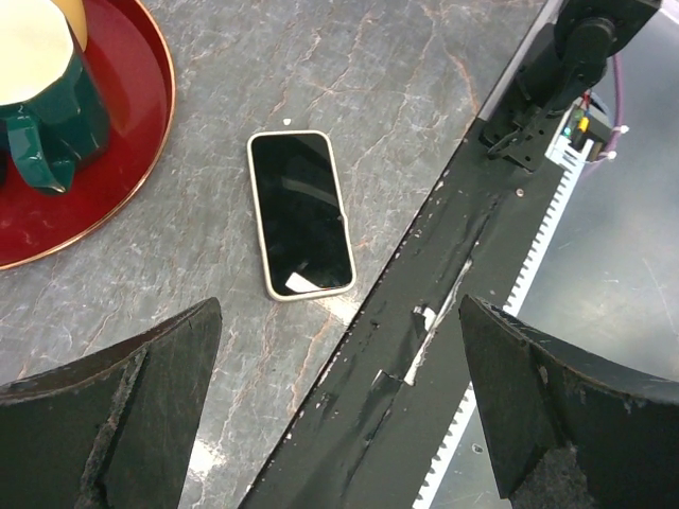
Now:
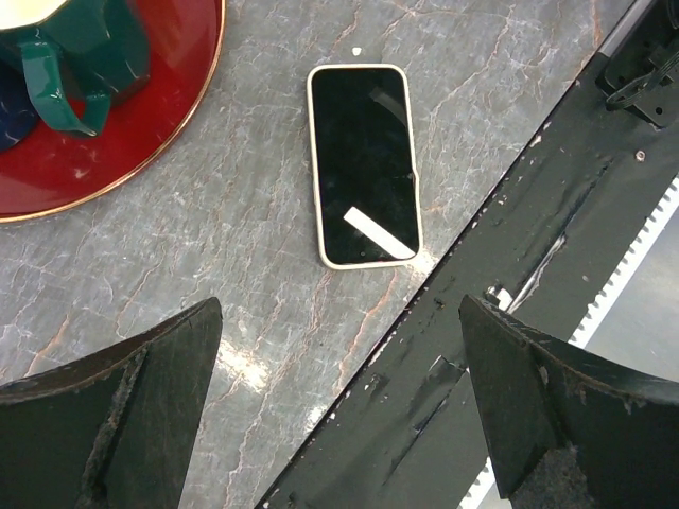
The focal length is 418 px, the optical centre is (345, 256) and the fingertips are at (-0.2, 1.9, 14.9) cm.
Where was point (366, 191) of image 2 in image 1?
[303, 232]
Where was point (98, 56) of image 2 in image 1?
[68, 128]
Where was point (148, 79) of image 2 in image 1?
[106, 148]
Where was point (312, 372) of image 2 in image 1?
[267, 397]
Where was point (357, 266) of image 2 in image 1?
[300, 296]
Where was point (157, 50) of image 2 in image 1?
[114, 125]
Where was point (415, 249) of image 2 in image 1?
[349, 279]
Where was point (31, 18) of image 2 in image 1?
[18, 98]
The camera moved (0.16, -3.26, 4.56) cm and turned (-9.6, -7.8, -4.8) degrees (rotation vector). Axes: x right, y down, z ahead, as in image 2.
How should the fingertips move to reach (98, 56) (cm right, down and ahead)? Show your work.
In image 1: (68, 128)
Lens distortion: small
Corrected for the turn = (68, 128) rotated by (9.6, 7.8, 4.8) degrees = (142, 39)
Parallax in x = 142 − 98 = 44 px
Pixels from centre = 142 − 345 = -203 px
Depth = (focal length × move right − pixels from centre × move ahead) / parallax = (418 × 0.16 − (-203) × 4.56) / 44 = (66.88 − (-925.68)) / 44 = 992.56 / 44 = 22.6 cm
Right of the camera ≈ -13.6 cm
Down from the camera ≈ -11.0 cm
From the fingertips = (right, down, depth) − fingertips = (-13.6, -11.0, 22.6) − (-0.2, 1.9, 14.9) = (-13.4, -12.9, 7.7) cm
Between the fingers? no
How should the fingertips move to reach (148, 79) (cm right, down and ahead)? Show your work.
In image 1: (106, 148)
Lens distortion: small
Corrected for the turn = (106, 148) rotated by (9.6, 7.8, 4.8) degrees = (177, 61)
Parallax in x = 177 − 148 = 29 px
Pixels from centre = 177 − 345 = -168 px
Depth = (focal length × move right − pixels from centre × move ahead) / parallax = (418 × 0.16 − (-168) × 4.56) / 29 = (66.88 − (-766.08)) / 29 = 832.96 / 29 = 28.7 cm
Right of the camera ≈ -13.8 cm
Down from the camera ≈ -12.3 cm
From the fingertips = (right, down, depth) − fingertips = (-13.8, -12.3, 28.7) − (-0.2, 1.9, 14.9) = (-13.6, -14.2, 13.8) cm
Between the fingers? no
